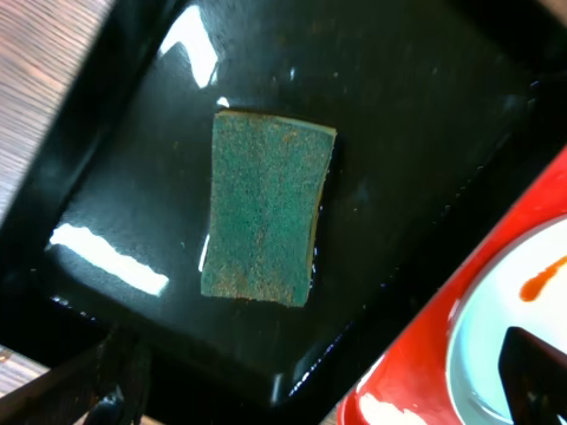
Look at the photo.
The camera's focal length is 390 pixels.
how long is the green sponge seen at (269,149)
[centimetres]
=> around 9.3 cm
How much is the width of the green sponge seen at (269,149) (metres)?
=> That'd be about 0.051 m.
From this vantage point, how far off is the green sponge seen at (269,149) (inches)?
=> Around 6.9 in.
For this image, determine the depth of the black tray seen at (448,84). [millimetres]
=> Depth: 197 mm.
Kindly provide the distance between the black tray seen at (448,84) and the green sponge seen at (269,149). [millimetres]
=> Somewhere around 98 mm.
